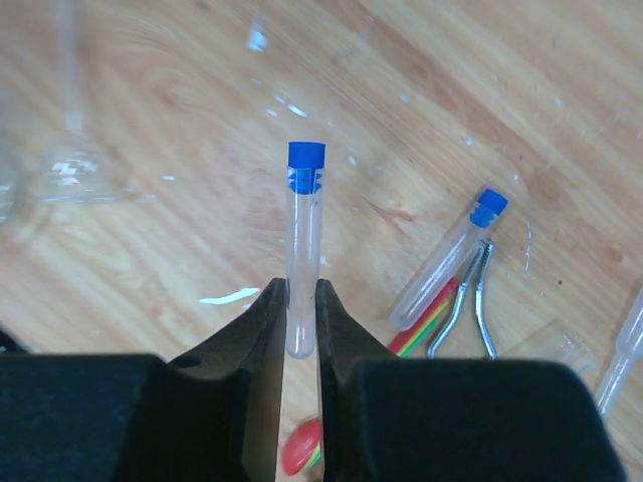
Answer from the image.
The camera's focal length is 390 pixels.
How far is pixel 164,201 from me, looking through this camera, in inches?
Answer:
About 8.5 inches.
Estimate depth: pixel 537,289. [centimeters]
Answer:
20.1 centimeters.
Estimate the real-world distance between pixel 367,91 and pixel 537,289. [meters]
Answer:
0.134 meters
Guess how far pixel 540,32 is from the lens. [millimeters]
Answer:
Maybe 186 millimeters.
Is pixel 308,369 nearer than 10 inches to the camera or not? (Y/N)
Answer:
Y.
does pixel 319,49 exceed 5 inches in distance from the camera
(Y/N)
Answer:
Y.
